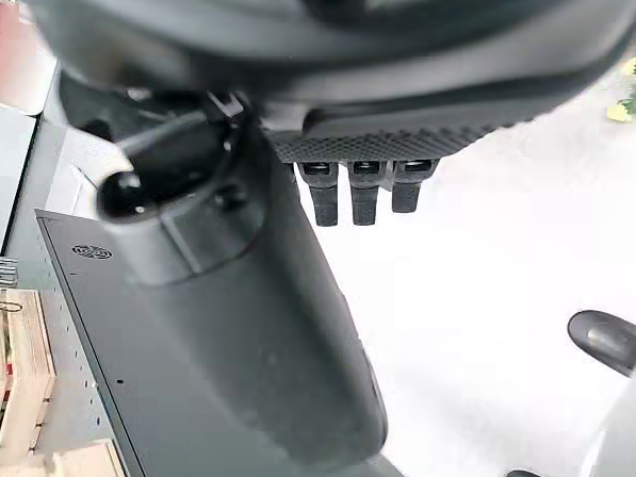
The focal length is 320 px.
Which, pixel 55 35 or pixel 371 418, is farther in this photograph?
pixel 371 418

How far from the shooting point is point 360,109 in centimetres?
5.5

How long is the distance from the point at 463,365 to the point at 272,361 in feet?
2.028

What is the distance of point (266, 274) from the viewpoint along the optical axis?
61 millimetres

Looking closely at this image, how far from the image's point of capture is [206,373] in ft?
0.228

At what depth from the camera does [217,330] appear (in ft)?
0.207

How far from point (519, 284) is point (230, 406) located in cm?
61.0

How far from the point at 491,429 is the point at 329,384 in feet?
1.949

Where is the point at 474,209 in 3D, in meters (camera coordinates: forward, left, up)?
(0.615, -0.302, 0.057)

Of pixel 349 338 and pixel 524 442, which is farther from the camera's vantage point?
pixel 524 442

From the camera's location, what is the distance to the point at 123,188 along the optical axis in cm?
5.6

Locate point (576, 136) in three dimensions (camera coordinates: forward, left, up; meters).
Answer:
(0.534, -0.433, 0.170)

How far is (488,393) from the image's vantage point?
21.29 inches

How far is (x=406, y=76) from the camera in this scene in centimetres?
4.8

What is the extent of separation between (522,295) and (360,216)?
20.12 inches

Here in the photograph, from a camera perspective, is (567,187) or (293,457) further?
(567,187)

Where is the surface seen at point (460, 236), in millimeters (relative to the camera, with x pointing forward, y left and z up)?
(624, -280, 4)

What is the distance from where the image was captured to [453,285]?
619 millimetres

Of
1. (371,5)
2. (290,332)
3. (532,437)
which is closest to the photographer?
(371,5)

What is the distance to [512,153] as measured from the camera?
23.21 inches

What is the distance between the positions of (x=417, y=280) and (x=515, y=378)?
0.239 m

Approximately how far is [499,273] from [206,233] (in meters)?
0.630

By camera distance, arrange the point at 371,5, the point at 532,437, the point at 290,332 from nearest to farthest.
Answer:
the point at 371,5 → the point at 290,332 → the point at 532,437
